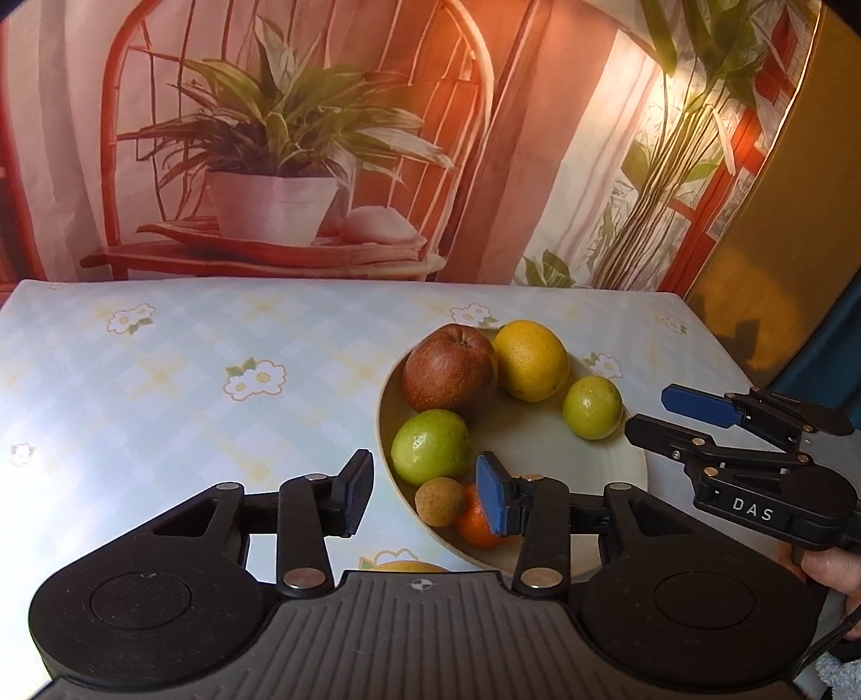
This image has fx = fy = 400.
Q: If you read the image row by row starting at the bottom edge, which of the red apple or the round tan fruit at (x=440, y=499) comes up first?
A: the round tan fruit
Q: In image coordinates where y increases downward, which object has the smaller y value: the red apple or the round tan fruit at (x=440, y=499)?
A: the red apple
